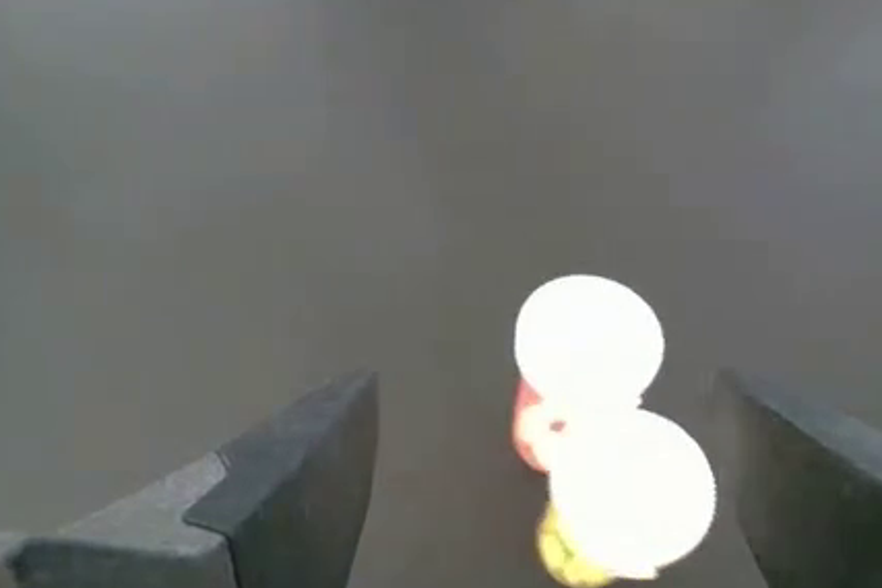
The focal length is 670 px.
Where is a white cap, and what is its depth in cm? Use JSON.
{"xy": [628, 477], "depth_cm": 12.1}
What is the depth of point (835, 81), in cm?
25.6
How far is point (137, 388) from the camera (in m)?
0.188
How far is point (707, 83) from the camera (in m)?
0.254
